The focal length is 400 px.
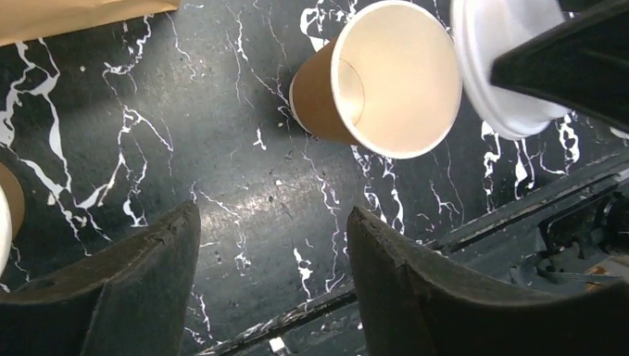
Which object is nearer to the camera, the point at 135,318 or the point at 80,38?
the point at 135,318

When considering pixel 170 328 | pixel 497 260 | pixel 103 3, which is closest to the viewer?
pixel 170 328

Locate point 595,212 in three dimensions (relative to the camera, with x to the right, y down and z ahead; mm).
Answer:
(297, 37, 452)

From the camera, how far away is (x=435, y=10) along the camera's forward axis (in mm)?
351

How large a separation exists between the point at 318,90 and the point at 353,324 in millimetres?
204

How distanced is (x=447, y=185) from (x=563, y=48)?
0.733ft

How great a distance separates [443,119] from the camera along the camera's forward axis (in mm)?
241

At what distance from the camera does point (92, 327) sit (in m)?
0.061

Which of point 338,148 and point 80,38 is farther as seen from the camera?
point 338,148

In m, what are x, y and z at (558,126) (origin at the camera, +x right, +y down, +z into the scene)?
(0.247, -0.053, 0.428)

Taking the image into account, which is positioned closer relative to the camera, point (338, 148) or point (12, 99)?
point (12, 99)

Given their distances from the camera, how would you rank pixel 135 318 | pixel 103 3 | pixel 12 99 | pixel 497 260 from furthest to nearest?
1. pixel 497 260
2. pixel 12 99
3. pixel 103 3
4. pixel 135 318

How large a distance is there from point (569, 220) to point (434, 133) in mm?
284

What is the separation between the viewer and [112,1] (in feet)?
0.633

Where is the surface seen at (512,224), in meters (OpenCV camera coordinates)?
(0.193, 0.045, 0.411)

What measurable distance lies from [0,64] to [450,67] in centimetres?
26.6

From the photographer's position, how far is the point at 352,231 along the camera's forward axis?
0.137 m

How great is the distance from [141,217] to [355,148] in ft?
0.556

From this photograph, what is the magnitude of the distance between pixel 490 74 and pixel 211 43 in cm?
17.9

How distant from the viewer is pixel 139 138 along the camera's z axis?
0.253m

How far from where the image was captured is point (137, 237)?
10.5 centimetres

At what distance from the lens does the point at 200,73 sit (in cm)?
26.7

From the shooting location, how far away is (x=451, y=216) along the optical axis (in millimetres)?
374
